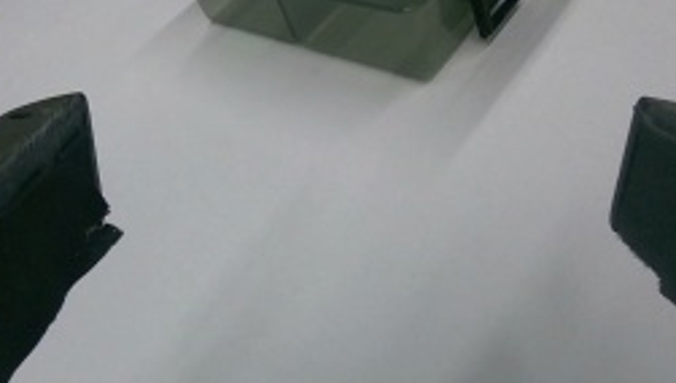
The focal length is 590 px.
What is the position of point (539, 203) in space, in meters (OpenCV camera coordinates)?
(0.054, 0.003, 0.161)

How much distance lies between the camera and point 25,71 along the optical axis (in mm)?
298

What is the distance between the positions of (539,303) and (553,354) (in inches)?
0.50

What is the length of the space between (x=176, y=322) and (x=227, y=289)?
0.056ft

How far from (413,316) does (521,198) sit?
0.147ft

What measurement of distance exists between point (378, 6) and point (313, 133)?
49 millimetres

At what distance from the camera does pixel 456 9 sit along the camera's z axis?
7.71 inches

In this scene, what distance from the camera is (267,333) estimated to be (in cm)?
16.0

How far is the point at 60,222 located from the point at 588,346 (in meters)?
0.11

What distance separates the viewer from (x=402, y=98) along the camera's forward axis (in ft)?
0.66

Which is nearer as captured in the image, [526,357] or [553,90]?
[526,357]

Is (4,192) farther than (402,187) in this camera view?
No

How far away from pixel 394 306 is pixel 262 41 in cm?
14.1

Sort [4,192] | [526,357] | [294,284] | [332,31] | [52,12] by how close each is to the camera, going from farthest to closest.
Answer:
1. [52,12]
2. [332,31]
3. [294,284]
4. [526,357]
5. [4,192]

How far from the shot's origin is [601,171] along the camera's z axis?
0.529 ft

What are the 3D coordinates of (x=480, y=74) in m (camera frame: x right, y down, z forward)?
(0.048, -0.040, 0.198)

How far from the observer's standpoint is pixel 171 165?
8.48 inches

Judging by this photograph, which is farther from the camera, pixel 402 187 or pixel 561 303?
pixel 402 187

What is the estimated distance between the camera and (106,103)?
0.26m

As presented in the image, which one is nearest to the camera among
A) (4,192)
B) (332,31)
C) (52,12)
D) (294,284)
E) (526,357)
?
(4,192)

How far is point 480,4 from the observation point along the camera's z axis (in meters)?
0.19

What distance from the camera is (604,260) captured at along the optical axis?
0.15 meters

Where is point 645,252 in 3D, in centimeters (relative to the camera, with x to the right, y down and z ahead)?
(4.6, 0.9, 9.0)
